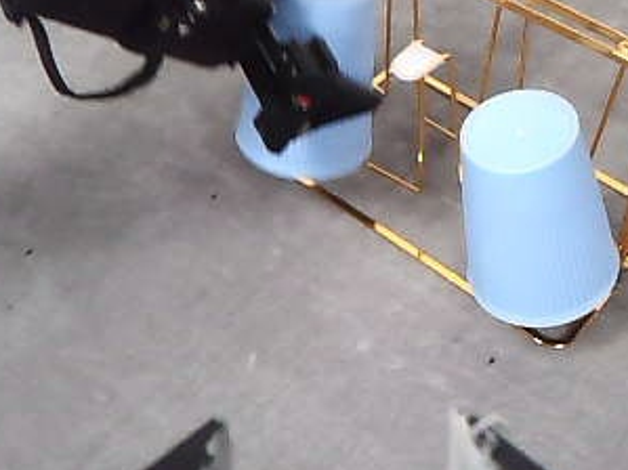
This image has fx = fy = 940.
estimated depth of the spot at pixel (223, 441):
12.9cm
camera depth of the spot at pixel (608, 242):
48.2cm
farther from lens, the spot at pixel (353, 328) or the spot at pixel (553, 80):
the spot at pixel (553, 80)
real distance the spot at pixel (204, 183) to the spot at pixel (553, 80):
25.2cm
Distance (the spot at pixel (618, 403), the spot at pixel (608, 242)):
9.4cm
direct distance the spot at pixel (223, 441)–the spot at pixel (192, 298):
44.9cm
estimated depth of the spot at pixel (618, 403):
50.8cm
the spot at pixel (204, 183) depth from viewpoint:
62.9cm
